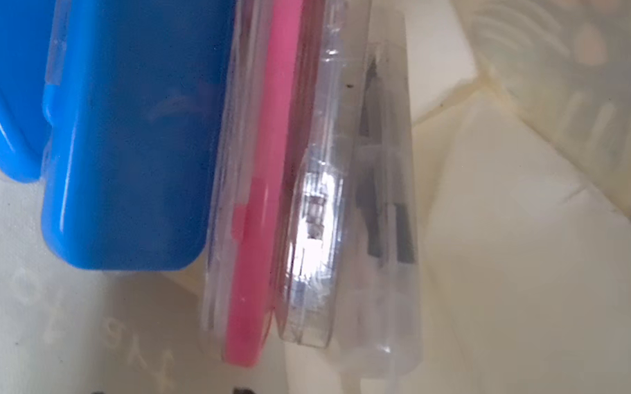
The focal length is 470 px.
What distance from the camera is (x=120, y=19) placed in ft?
0.35

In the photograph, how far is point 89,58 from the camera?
104mm

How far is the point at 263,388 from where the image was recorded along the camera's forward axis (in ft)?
0.69

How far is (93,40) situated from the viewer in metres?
0.10

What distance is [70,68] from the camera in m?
0.10

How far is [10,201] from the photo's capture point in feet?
0.41
